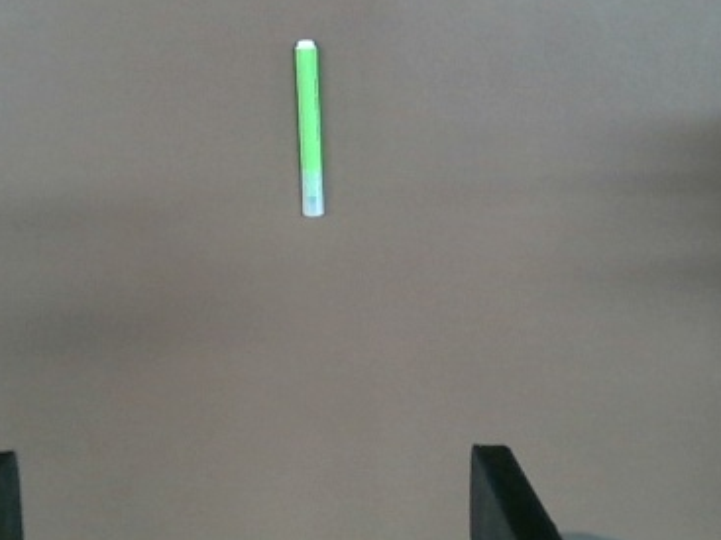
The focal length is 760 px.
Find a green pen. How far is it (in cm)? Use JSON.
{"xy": [305, 52], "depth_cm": 56.7}
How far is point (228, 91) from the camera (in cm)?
57.7
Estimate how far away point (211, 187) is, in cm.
58.9
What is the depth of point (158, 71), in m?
0.576
